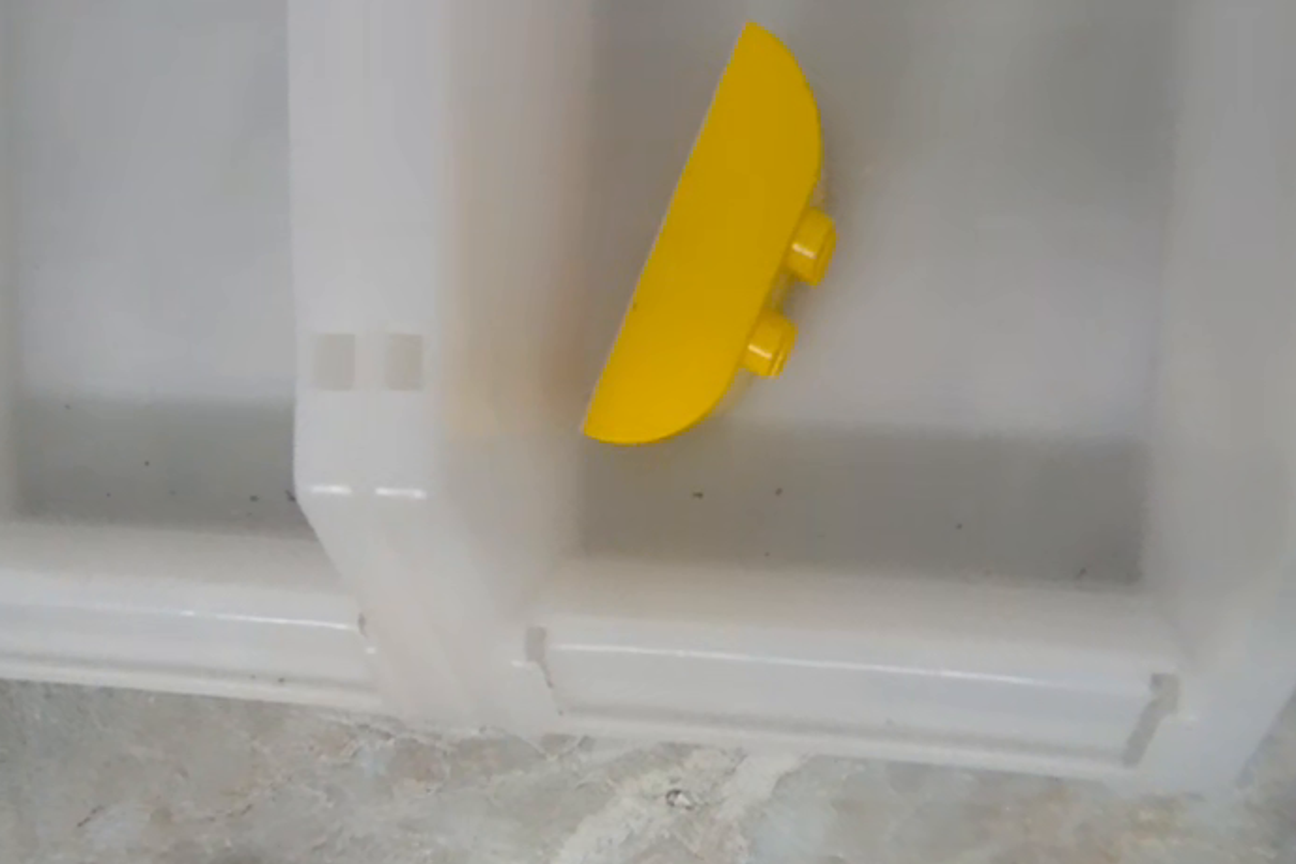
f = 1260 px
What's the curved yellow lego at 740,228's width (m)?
0.021 m
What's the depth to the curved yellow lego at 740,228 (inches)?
7.6 in
